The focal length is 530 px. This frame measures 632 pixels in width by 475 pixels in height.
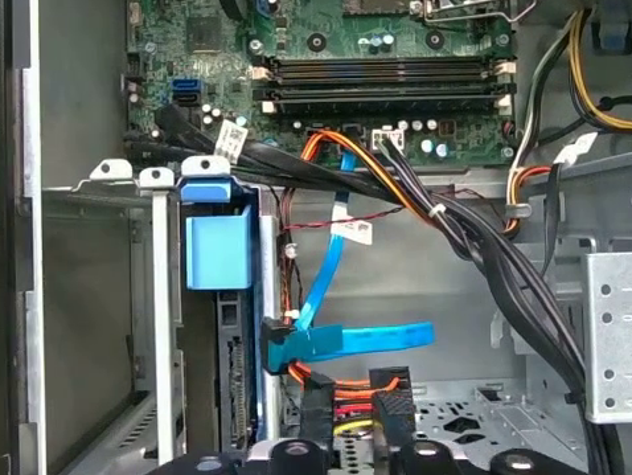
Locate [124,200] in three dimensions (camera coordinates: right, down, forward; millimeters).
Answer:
(-100, -20, 275)

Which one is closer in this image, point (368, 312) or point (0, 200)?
point (0, 200)

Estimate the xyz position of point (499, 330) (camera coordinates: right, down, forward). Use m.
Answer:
(0.101, 0.051, 0.290)

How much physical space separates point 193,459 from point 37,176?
0.391ft

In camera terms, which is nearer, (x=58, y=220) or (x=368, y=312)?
(x=58, y=220)

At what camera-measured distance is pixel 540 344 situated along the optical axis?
0.225m

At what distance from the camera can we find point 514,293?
0.760 feet

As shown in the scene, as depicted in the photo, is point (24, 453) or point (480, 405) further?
point (480, 405)

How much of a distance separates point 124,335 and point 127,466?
0.401ft

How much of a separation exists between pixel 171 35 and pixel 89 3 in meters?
0.064

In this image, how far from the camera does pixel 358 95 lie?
1.032 feet

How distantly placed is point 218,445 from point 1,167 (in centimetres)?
12.3

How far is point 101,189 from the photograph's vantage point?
20.8 centimetres

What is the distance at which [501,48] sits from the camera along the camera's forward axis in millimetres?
328

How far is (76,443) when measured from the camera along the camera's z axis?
244 mm

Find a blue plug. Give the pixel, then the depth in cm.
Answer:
(295,347), 15.8 cm

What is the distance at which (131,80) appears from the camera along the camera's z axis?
32.0 centimetres

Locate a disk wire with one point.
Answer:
(355, 381)

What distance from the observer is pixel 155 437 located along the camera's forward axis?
9.73 inches

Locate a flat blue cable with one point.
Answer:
(319, 286)
